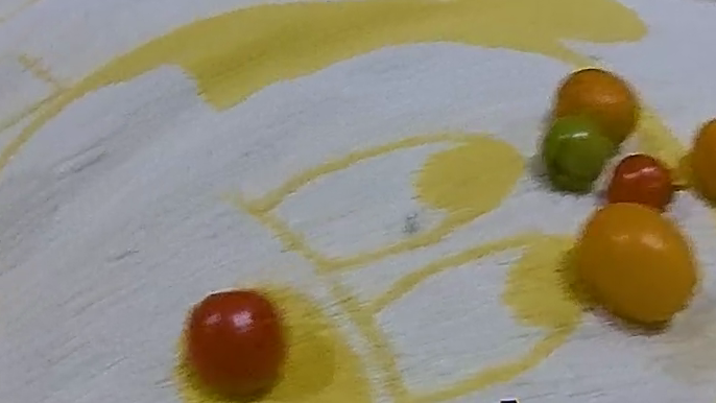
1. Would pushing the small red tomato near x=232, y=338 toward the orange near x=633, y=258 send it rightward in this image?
Yes
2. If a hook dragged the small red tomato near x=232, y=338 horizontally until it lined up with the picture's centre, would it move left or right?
Right
